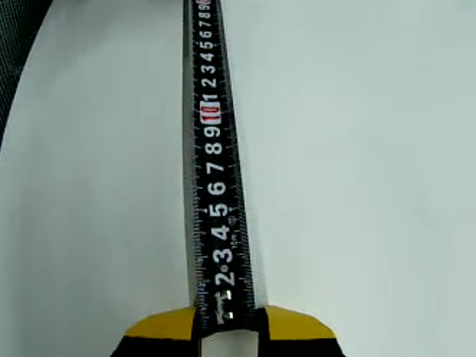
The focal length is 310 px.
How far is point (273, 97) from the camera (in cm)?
16.4
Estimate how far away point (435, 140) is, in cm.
15.5
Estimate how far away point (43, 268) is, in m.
0.127
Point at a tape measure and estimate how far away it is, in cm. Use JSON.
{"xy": [225, 301], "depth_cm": 10.7}
